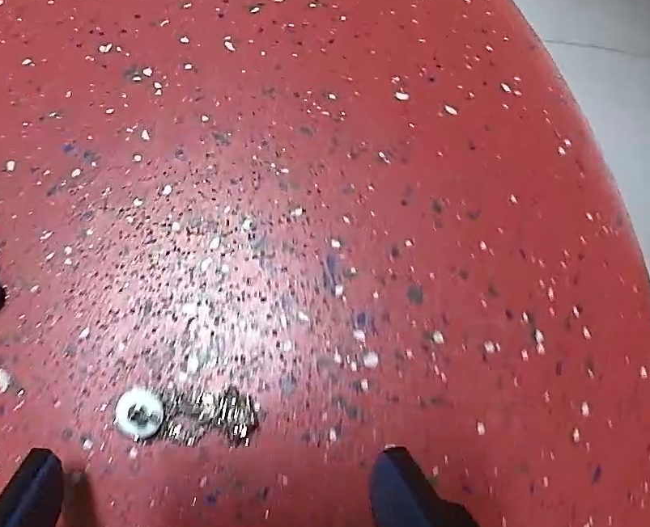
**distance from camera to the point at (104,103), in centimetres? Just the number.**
15.3

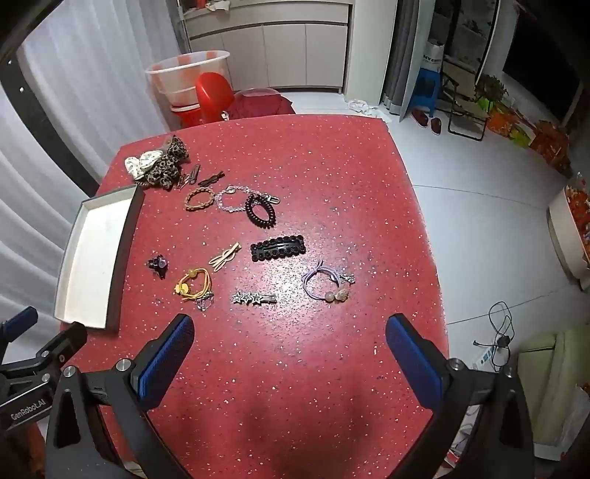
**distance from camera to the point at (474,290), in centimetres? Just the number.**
84.2

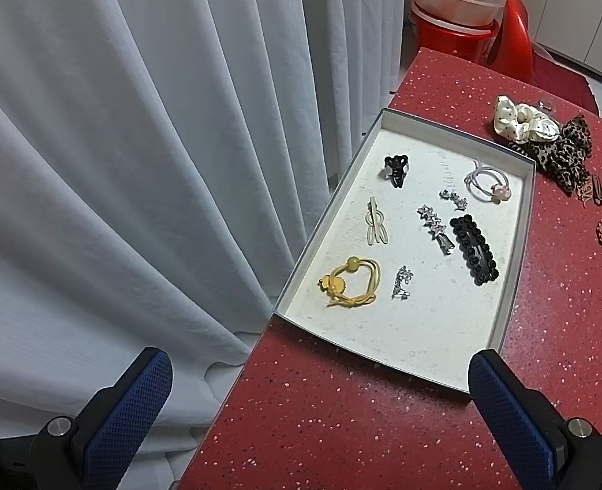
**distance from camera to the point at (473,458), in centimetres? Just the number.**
26.3

